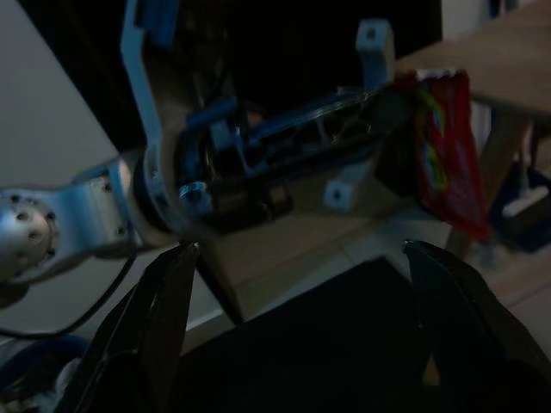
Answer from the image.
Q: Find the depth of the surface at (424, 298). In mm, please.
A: 95 mm
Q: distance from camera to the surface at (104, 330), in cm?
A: 7.2 cm
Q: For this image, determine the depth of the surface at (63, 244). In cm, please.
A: 18.3 cm
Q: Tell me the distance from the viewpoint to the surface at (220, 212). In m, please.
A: 0.146 m
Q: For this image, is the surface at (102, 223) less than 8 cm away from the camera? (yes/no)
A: no
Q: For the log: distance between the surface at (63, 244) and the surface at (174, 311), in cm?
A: 12.8 cm
